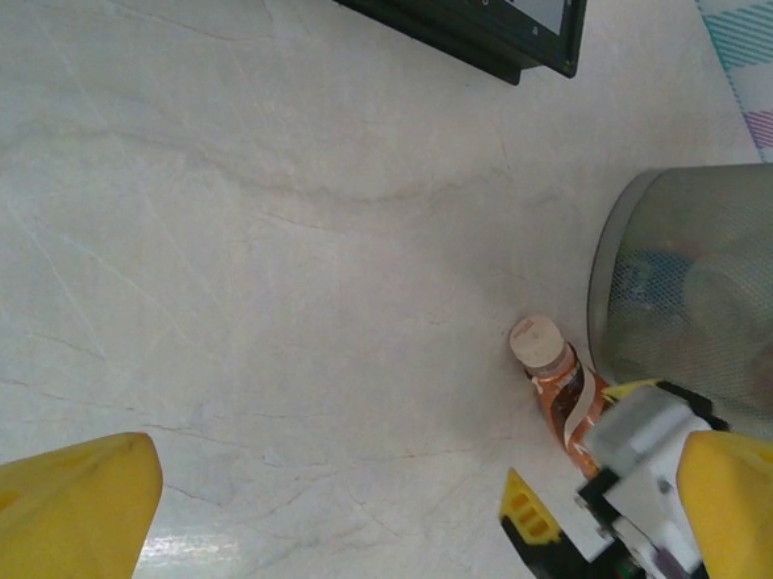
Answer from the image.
Prompt: Relative to where the hand is now, is the bin at (711, 278) left or right?
Response: Right, as far as I can tell.

Prompt: State whether the brown bottle at (560, 383) appears left or right of the gripper.
Response: I'd say right.

Prompt: Along the approach vector, what's the offset from the TCP to the bin at (711, 278)?
Response: 24.4 cm in the pointing direction.

